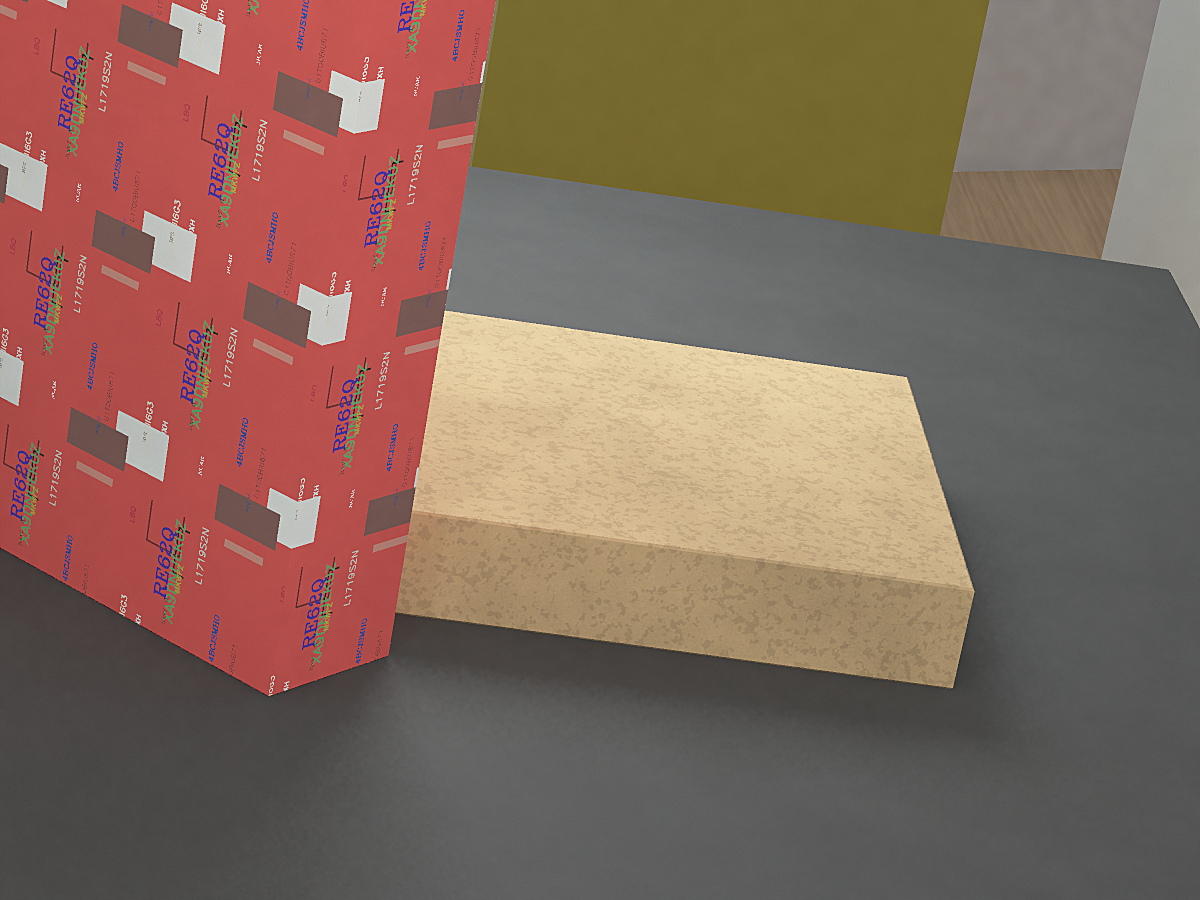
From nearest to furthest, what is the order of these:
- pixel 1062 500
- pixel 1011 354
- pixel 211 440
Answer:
1. pixel 211 440
2. pixel 1062 500
3. pixel 1011 354

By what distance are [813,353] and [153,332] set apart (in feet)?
1.41

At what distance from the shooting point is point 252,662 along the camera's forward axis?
3.904ft

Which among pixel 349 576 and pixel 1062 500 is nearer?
pixel 349 576

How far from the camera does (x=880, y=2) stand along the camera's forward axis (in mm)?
3309

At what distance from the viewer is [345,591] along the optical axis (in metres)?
1.20

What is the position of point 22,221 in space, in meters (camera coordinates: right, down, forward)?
(-0.182, -0.072, 1.218)

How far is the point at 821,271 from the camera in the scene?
1.66 m

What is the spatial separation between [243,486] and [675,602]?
0.16 metres

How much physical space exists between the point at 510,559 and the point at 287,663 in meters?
0.10

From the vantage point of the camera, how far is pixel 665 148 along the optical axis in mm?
3351

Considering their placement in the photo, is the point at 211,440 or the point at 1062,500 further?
the point at 1062,500

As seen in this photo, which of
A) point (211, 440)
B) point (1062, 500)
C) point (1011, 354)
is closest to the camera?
point (211, 440)

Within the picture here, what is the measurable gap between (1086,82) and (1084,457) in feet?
10.88

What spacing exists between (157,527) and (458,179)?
5.80 inches

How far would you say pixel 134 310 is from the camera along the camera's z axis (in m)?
1.19

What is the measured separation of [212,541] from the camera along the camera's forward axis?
1.19 metres

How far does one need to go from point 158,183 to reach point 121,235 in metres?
0.03

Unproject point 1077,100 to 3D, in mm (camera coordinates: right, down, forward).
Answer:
(587, -430, 4764)

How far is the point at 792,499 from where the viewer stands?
131.1 centimetres

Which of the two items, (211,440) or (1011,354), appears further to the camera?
(1011,354)

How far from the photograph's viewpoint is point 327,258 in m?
1.14

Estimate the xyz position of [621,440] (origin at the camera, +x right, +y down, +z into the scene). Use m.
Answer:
(0.007, -0.003, 1.334)
